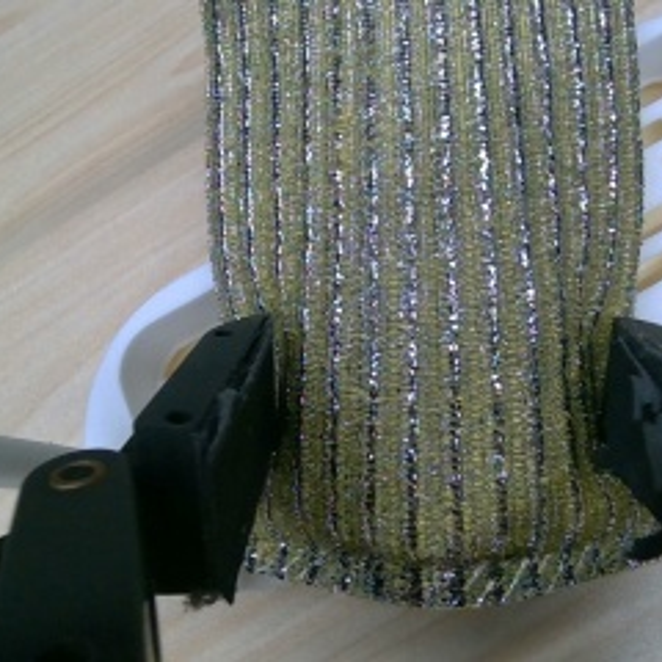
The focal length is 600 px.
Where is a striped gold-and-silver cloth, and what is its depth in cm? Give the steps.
Position in the image: (426, 128)
Edges: (224, 307), (630, 293)
Size in pixels = sqrt((630 - 224)^2 + (307 - 293)^2) = 406 px
Real size ≈ 7.0 cm
Depth = focal length * real size / size in pixels = 600 * 7.0 / 406 = 10.3 cm
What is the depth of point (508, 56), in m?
0.10
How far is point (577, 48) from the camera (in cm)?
10.0
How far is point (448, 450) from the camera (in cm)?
9.2
